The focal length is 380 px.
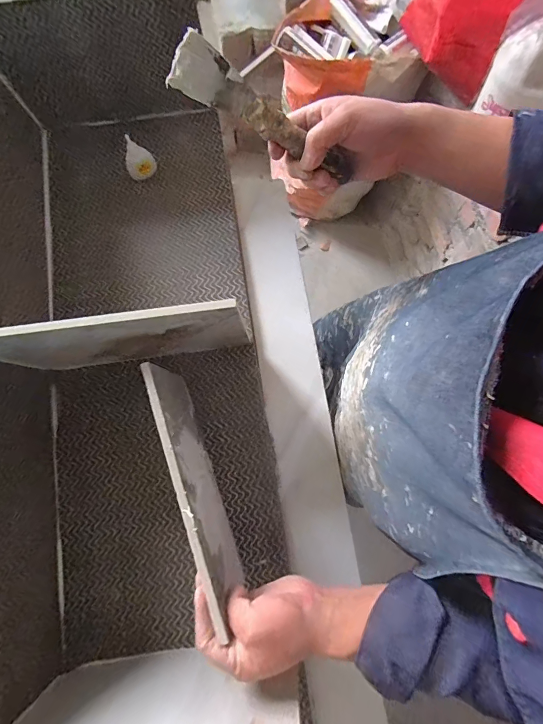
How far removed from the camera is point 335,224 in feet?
4.848

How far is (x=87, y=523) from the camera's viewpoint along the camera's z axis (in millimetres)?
533

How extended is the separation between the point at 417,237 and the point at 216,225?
35.00 inches

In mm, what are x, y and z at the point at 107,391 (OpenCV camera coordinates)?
(-233, 39, 558)

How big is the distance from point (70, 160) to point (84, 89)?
4.22 inches

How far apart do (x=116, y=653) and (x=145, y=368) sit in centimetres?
36.9

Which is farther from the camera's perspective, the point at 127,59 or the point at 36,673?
the point at 127,59

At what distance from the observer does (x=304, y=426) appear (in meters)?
0.570

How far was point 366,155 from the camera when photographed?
0.365m

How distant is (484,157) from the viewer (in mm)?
345

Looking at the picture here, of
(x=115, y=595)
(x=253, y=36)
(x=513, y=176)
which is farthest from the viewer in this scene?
(x=253, y=36)

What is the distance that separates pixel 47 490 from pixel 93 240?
1.211 ft

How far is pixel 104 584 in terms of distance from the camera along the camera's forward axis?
0.516 metres

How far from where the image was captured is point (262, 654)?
13.94 inches

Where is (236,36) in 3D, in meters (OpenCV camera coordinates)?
(-0.117, -1.097, 1.204)

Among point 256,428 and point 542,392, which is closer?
point 542,392

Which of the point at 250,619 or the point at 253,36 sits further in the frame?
the point at 253,36

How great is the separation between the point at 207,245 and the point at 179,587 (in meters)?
0.478

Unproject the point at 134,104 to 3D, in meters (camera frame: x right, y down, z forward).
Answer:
(-0.222, -0.421, 0.599)

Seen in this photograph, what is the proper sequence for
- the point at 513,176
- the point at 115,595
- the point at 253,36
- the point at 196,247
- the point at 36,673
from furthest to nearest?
the point at 253,36 > the point at 196,247 > the point at 115,595 > the point at 36,673 > the point at 513,176

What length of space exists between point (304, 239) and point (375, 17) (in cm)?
73.4

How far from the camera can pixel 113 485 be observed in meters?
0.538

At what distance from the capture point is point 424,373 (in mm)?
253
